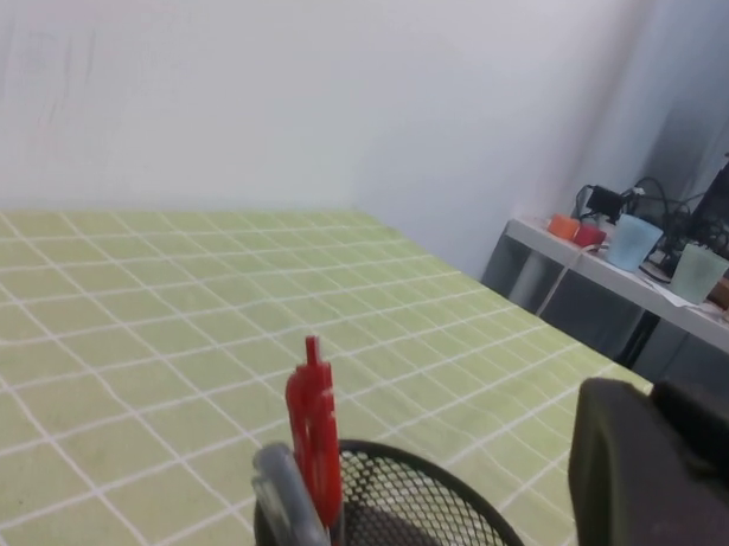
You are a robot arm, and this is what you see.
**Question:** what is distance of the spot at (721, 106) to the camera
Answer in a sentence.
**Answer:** The spot at (721, 106) appears at a camera distance of 186.0cm.

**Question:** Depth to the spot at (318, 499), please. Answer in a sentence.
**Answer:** Along the camera's viewing axis, the spot at (318, 499) is 18.6cm out.

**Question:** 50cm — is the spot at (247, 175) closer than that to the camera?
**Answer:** No

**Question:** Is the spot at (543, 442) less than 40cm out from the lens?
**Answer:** No

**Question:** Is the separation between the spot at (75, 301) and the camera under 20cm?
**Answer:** No

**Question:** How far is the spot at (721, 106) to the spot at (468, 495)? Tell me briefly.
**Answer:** Straight-line distance, the spot at (721, 106) to the spot at (468, 495): 192.0cm.

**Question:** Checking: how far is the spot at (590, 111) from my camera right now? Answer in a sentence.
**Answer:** The spot at (590, 111) sits 127.5cm from the camera.

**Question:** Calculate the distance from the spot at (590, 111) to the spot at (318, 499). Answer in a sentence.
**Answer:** In the real scene, the spot at (590, 111) and the spot at (318, 499) are separated by 121.3cm, point to point.

